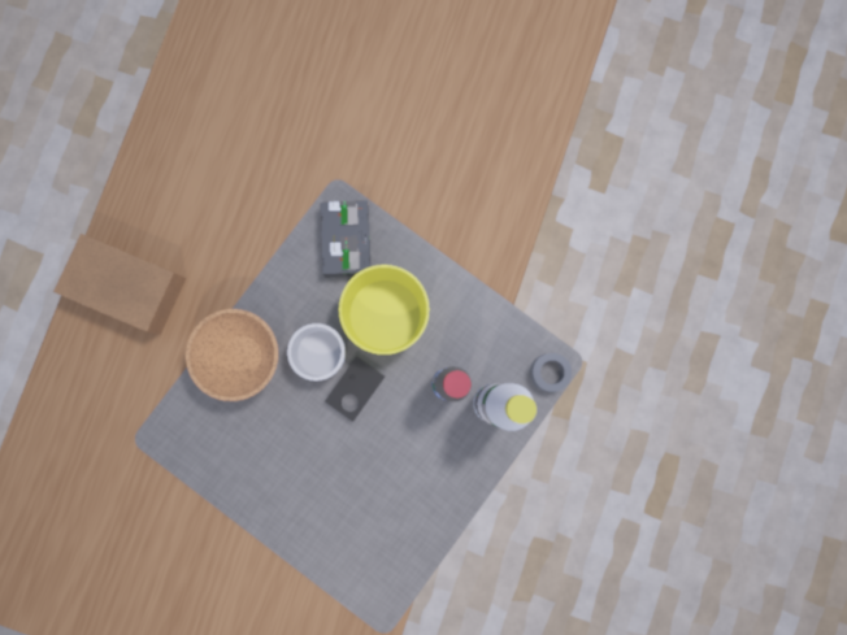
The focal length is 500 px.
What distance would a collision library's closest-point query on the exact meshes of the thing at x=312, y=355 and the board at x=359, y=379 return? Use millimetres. 8
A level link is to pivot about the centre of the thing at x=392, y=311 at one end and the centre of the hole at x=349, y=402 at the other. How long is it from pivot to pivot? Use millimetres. 128
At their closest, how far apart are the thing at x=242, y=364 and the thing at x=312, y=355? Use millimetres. 12
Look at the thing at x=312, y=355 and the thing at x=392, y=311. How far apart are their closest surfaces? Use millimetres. 11
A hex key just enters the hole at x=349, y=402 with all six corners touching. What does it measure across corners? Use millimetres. 24
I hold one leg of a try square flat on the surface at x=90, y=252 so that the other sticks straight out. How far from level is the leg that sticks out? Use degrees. 90
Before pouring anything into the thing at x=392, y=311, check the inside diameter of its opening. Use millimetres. 107
